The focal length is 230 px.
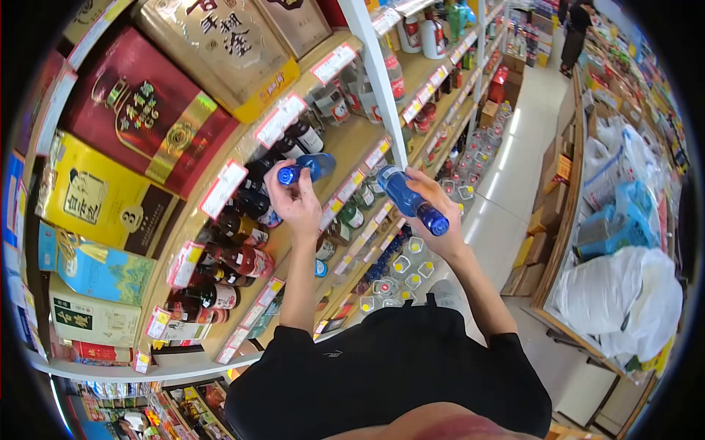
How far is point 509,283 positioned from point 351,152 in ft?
4.88

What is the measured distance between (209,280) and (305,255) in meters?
0.28

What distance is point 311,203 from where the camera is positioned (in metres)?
0.39

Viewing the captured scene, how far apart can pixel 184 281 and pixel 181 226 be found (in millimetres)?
97

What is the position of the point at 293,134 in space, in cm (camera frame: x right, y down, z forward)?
(-14.7, -23.4, 53.9)

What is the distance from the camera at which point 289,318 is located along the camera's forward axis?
1.457ft

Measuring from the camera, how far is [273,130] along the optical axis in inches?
12.02

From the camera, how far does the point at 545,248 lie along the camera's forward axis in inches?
39.35

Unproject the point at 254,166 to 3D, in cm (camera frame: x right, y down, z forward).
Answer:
(-23.7, -14.7, 51.6)

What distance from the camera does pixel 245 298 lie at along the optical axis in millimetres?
548

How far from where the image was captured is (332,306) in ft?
3.60

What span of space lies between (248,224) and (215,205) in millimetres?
226

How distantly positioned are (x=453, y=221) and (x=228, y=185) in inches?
14.14

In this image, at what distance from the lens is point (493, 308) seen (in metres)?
0.36

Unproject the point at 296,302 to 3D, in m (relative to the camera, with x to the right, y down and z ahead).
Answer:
(-0.112, 0.161, 0.445)

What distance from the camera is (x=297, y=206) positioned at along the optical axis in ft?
1.26

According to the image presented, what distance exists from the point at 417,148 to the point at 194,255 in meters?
0.85

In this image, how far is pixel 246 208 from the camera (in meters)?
0.53
